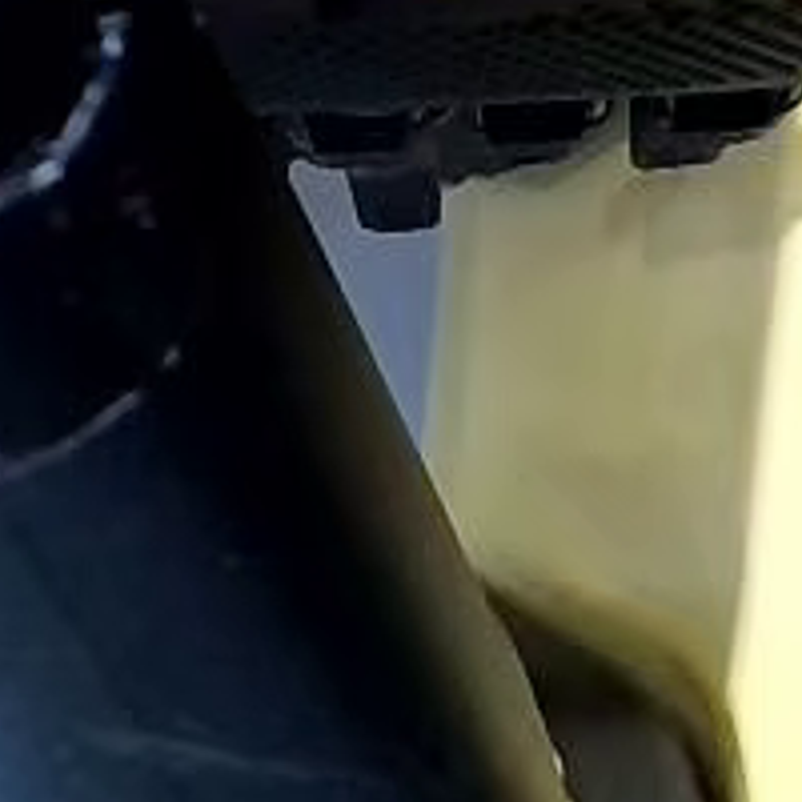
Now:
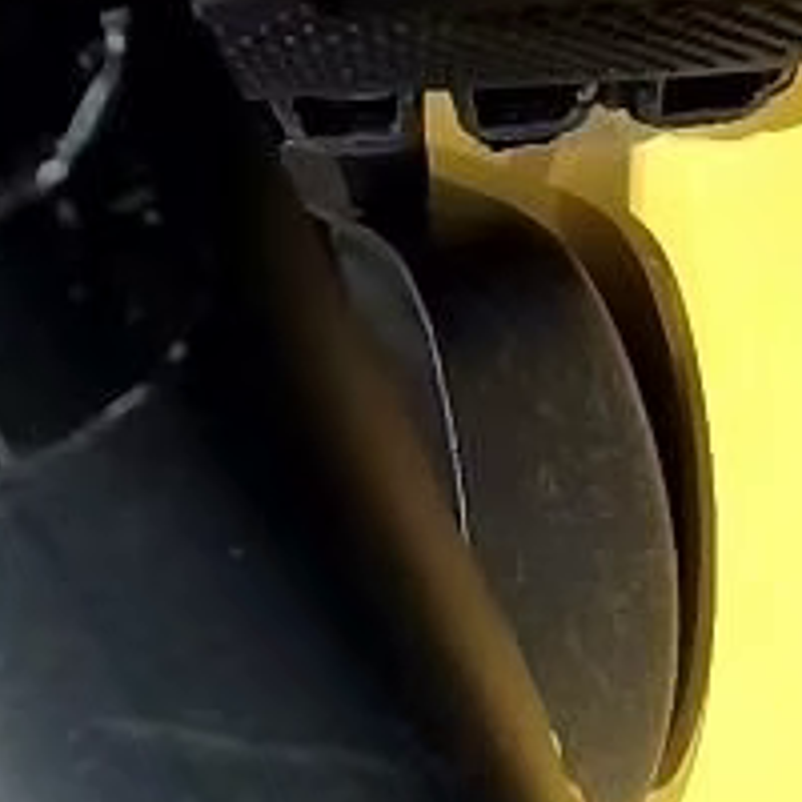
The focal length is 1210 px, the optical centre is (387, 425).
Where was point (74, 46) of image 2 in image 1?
on the gripper
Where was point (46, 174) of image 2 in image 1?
on the gripper
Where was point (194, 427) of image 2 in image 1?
on the gripper
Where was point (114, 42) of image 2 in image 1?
on the gripper
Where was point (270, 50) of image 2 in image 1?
on the gripper
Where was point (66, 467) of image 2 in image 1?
on the gripper
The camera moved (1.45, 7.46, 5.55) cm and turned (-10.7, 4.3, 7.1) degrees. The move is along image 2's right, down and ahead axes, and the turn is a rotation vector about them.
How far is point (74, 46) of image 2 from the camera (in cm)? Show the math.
In image 1: it moves with the camera, so can't triangulate
Depth: about 5.5 cm
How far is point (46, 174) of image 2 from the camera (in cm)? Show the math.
In image 1: it moves with the camera, so can't triangulate
Depth: about 5.4 cm
